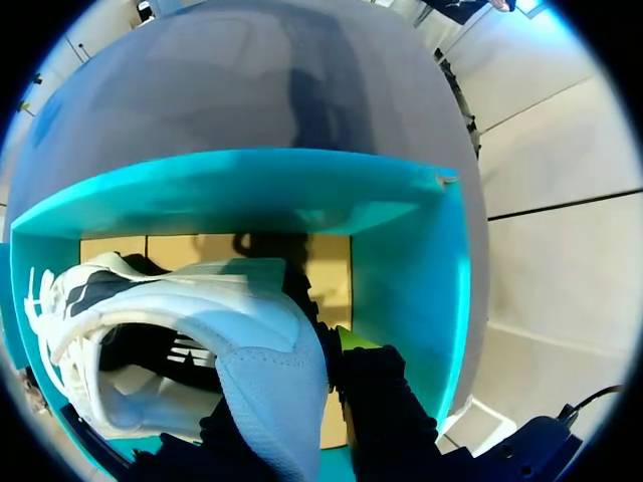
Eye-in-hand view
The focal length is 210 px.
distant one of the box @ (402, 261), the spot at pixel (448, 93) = The spot at pixel (448, 93)
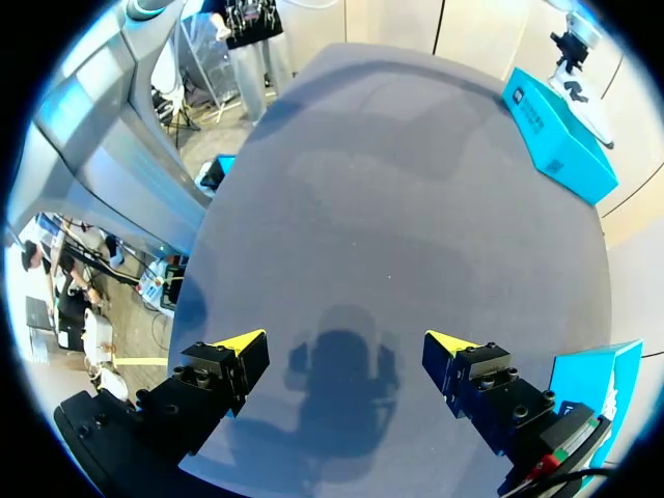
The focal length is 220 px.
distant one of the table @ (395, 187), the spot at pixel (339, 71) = The spot at pixel (339, 71)
